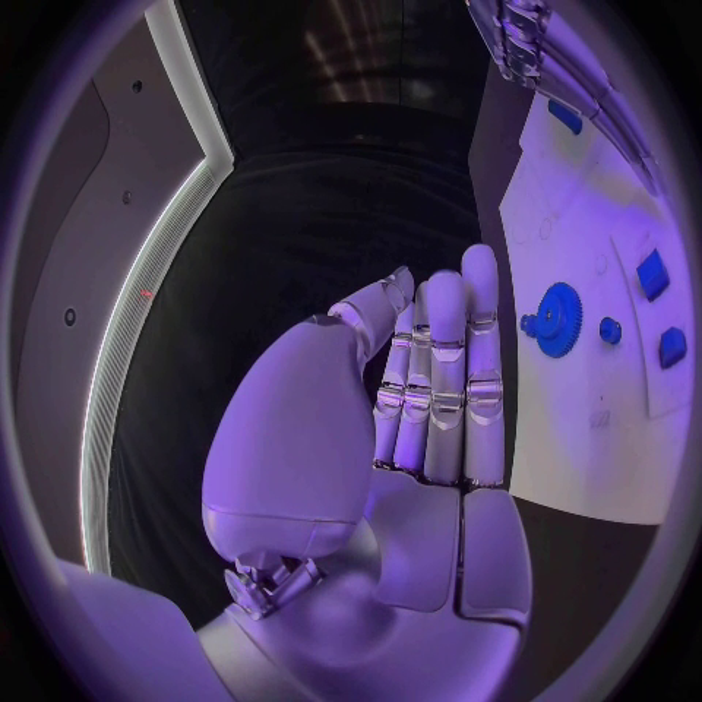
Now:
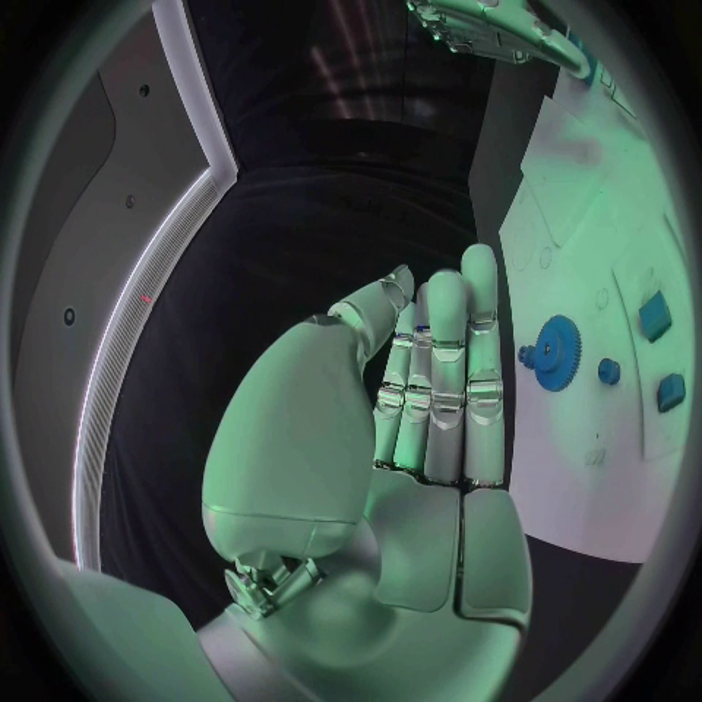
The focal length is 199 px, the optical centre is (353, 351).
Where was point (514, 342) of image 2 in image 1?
[515, 314]
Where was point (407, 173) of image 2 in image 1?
[405, 154]
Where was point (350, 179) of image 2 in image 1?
[347, 162]
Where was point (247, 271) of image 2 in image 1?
[247, 258]
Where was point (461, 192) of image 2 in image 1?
[460, 172]
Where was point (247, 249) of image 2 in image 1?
[246, 236]
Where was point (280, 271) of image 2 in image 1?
[279, 256]
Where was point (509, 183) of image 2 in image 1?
[508, 159]
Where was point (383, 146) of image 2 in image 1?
[381, 129]
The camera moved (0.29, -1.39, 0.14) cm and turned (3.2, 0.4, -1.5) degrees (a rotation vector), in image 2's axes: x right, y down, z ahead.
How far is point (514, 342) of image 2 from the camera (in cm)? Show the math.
Same point in image 1: (515, 314)
Lens distortion: too large to triangulate
Estimated depth: about 23.7 cm
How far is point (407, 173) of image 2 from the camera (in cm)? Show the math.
Same point in image 1: (405, 154)
Lens distortion: too large to triangulate
Estimated depth: about 95.3 cm
